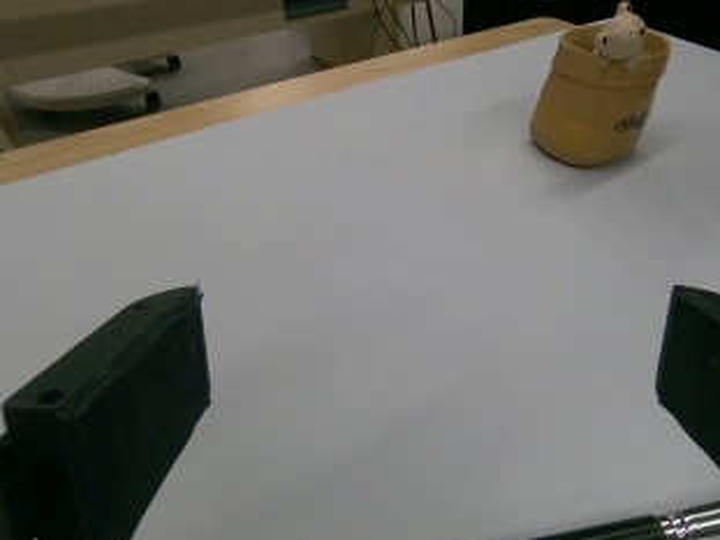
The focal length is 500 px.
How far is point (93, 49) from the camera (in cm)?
123.6
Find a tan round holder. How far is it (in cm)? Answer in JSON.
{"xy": [596, 96], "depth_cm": 33.2}
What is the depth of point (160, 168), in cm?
36.7
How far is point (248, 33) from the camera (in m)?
1.431
